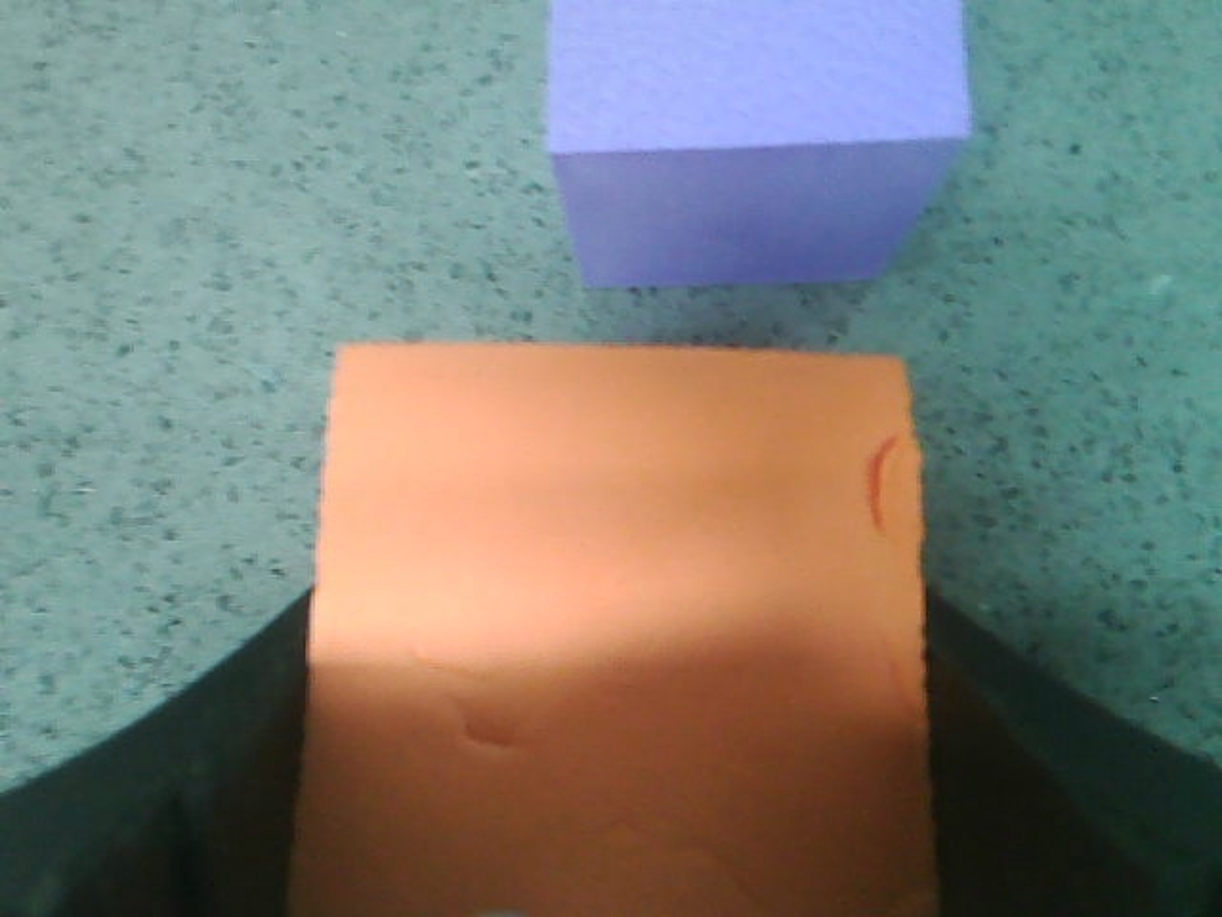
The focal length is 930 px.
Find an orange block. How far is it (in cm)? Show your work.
Position in the image: (617, 629)
Edge pixels: (312, 630), (923, 630)
Size in the image = 923 - 312 = 611 px
Real size ≈ 6.1 cm
Distance = focal length × real size / size in the image = 930 × 6.1 / 611 = 9.3 cm
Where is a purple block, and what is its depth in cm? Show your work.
Position in the image: (739, 142)
Edge pixels: (548, 143), (961, 143)
Size in the image = 961 - 548 = 413 px
Real size ≈ 6.0 cm
Distance = focal length × real size / size in the image = 930 × 6.0 / 413 = 13.5 cm
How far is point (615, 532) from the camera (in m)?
0.094
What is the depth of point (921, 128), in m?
0.135
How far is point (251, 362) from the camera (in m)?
0.200
